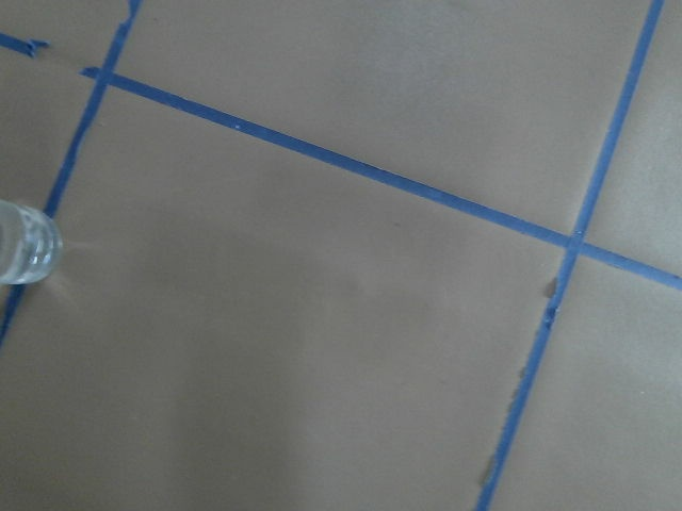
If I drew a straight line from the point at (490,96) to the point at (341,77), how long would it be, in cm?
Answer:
roughly 12 centimetres
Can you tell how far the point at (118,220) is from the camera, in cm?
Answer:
roughly 39 centimetres
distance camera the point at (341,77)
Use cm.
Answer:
roughly 40 centimetres
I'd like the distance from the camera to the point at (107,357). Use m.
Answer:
roughly 0.38 metres
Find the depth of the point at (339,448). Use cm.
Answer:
roughly 39 centimetres
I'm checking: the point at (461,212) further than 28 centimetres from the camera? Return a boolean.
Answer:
true
